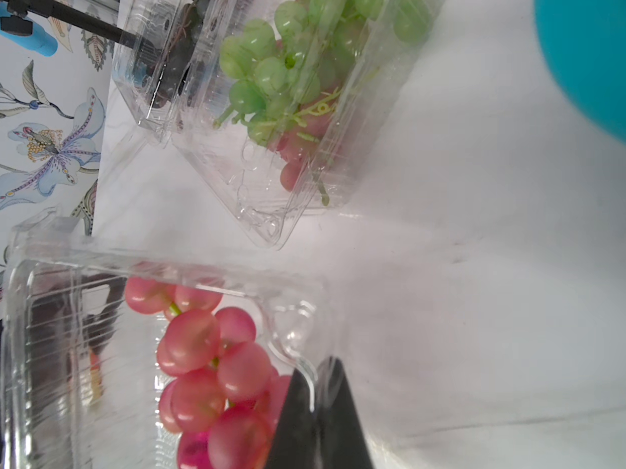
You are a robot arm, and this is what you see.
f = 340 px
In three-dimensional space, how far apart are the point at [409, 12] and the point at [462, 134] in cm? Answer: around 6.2 centimetres
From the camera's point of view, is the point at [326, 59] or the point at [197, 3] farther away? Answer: the point at [197, 3]
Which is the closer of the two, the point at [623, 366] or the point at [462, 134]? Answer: the point at [623, 366]
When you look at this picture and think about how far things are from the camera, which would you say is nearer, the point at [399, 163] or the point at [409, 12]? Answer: the point at [409, 12]
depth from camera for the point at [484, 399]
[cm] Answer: around 16.3 centimetres
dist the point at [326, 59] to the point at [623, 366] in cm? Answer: around 16.8 centimetres
